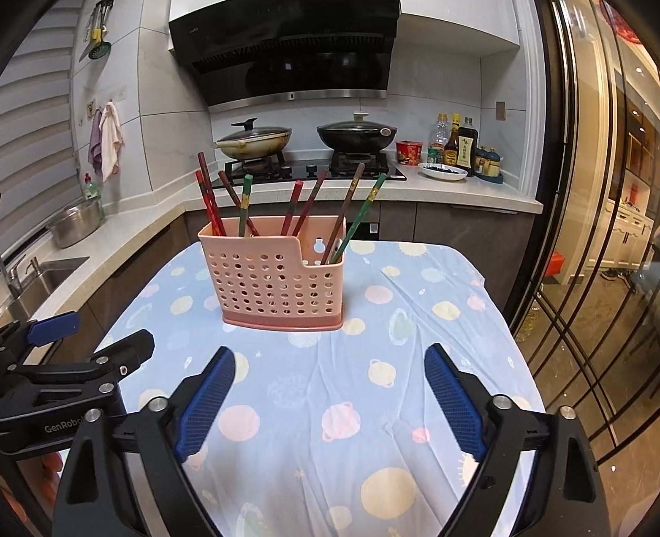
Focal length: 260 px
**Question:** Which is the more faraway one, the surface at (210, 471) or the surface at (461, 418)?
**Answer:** The surface at (210, 471)

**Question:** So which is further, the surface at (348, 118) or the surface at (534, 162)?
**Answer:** The surface at (348, 118)

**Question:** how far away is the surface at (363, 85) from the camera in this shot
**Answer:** Approx. 98.5 cm

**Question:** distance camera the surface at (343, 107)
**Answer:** Approx. 111.9 cm

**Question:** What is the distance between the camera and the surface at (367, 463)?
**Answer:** Approx. 20.0 cm

